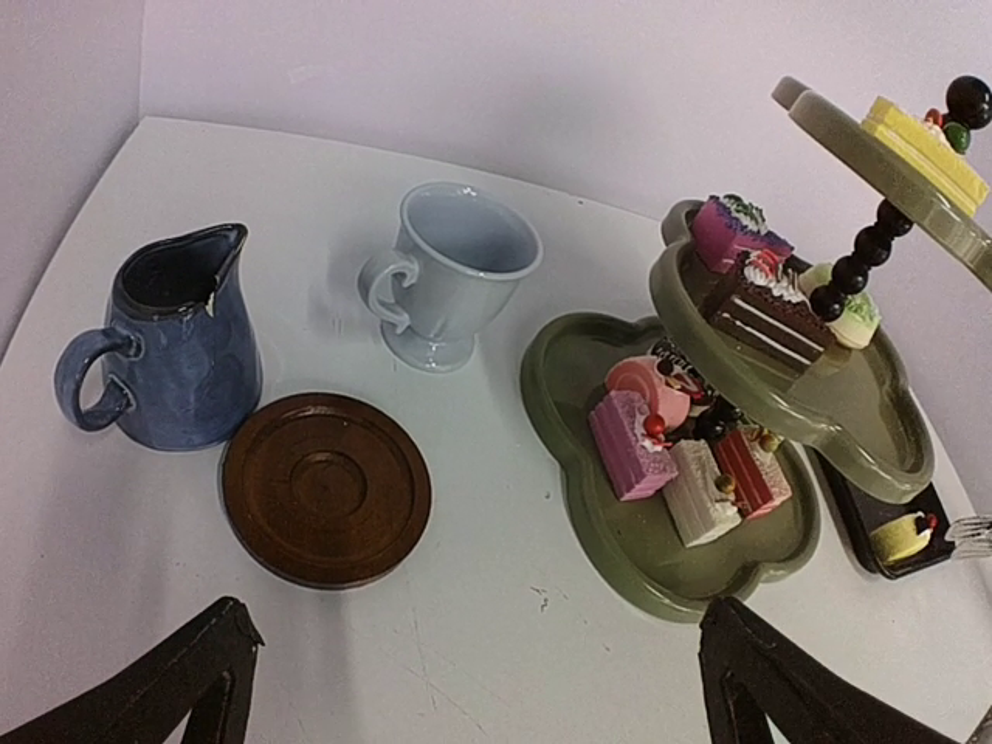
does the tool need to go right to center on the pale mug @ (450, 272)
Format: JSON -> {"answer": false}
does the tool need to go right to center on the dark blue mug @ (163, 341)
Format: JSON -> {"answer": false}
does the tool need to go right to center on the dark green three-tier stand @ (636, 546)
Format: JSON -> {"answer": true}
Would the gripper still be short of the dark green three-tier stand @ (636, 546) after advancing 3 in in the direction it points? Format: JSON -> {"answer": true}
